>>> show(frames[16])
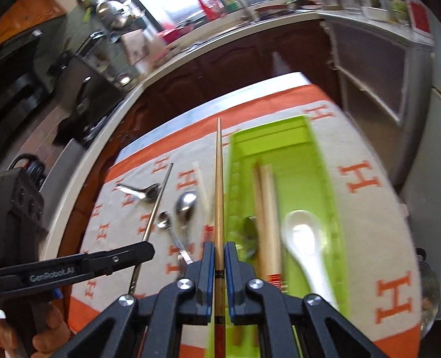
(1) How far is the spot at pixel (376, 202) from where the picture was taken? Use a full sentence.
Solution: Along the camera's viewing axis, the spot at pixel (376, 202) is 16.2 cm out.
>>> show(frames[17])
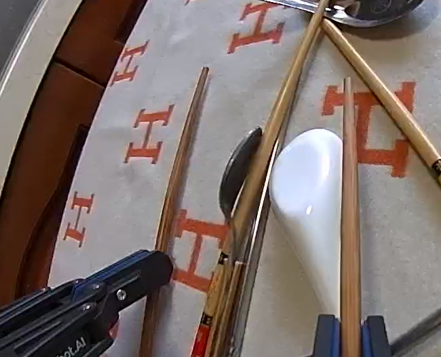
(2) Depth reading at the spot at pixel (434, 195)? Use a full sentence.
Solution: Relative to the camera, the spot at pixel (434, 195) sits at a depth of 13.8 cm.
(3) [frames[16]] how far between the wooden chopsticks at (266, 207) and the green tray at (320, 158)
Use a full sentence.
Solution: From the wooden chopsticks at (266, 207) to the green tray at (320, 158) it is 8.7 cm.
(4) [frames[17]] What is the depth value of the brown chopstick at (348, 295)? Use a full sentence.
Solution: The distance between the lens and the brown chopstick at (348, 295) is 12.0 cm.
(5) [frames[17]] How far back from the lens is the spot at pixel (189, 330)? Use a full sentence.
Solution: The z-distance from the camera to the spot at pixel (189, 330) is 20.8 cm.
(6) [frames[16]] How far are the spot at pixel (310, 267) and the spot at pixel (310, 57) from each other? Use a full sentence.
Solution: The real-world distance between the spot at pixel (310, 267) and the spot at pixel (310, 57) is approximately 107.5 cm.
